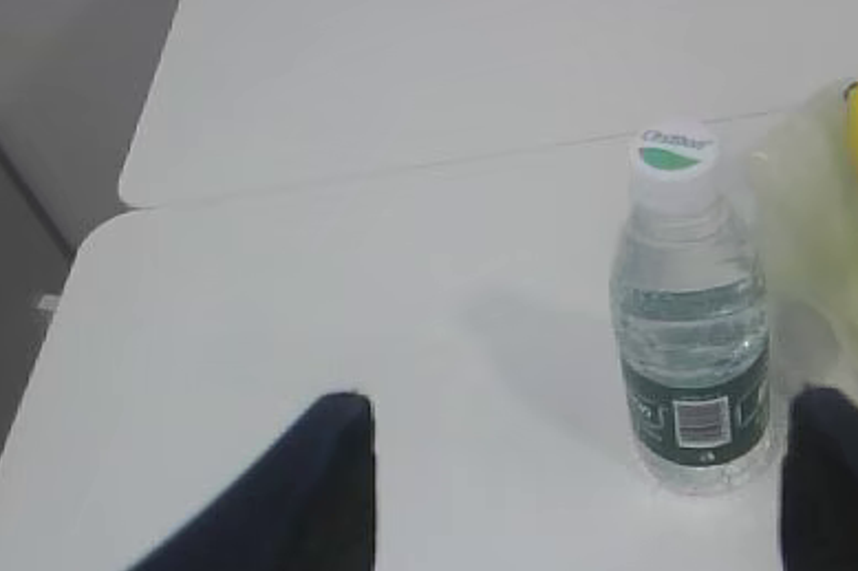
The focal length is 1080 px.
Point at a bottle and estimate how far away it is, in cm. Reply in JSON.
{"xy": [684, 278], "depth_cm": 37.5}
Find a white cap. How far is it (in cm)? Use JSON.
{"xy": [676, 153], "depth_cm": 35.0}
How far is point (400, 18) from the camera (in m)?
0.749
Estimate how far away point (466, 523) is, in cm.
46.3
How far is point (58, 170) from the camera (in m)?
1.404
